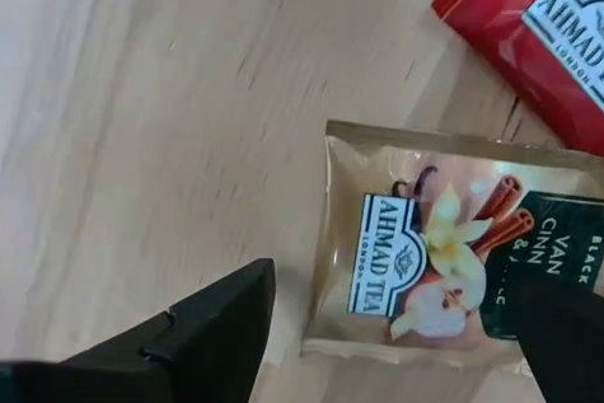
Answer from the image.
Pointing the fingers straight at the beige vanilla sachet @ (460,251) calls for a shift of 1.5cm to the right and 1.1cm up.
